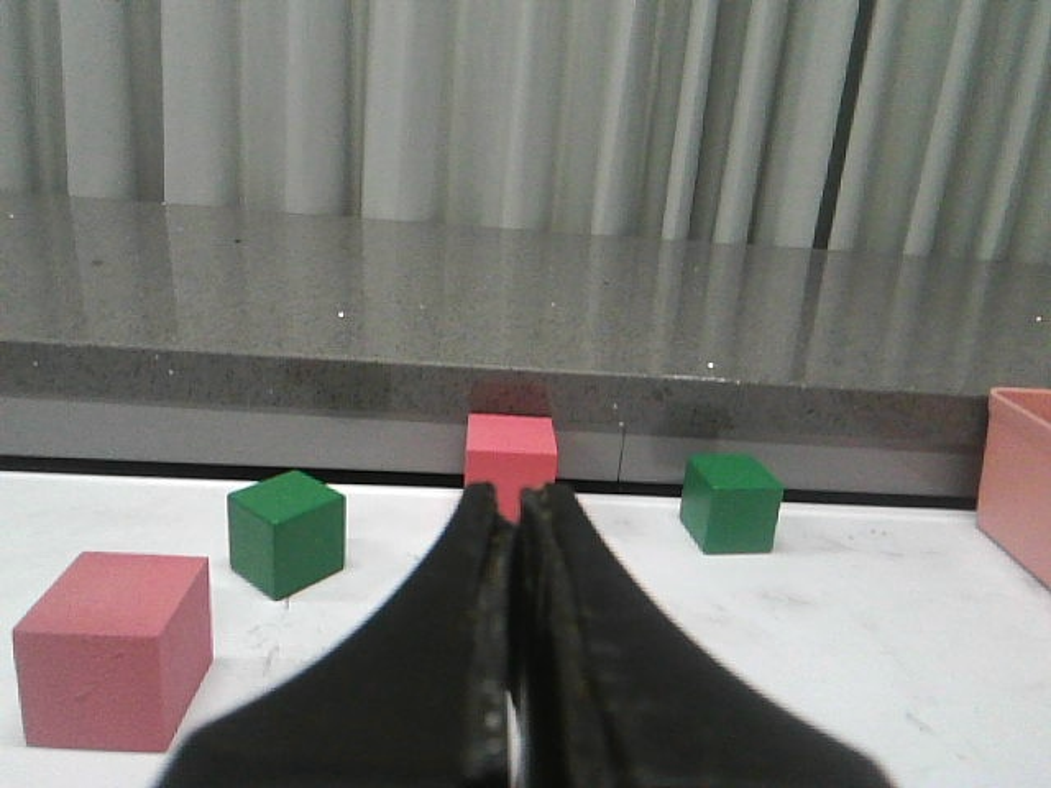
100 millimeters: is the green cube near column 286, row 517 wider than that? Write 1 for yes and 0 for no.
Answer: 0
